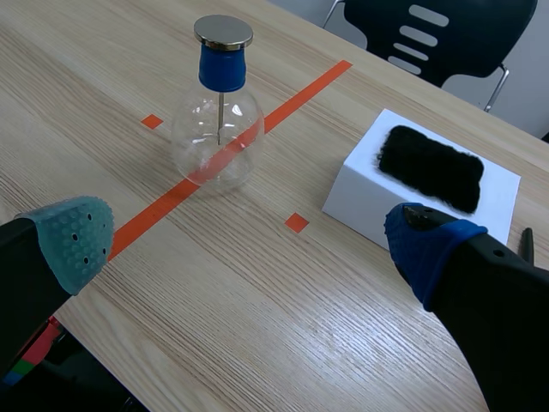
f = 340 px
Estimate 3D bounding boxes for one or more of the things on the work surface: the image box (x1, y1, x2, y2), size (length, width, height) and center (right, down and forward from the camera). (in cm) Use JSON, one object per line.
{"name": "white box", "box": [323, 110, 520, 249], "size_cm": [15.4, 11.2, 8.4], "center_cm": [14.8, -1.2, 34.5]}

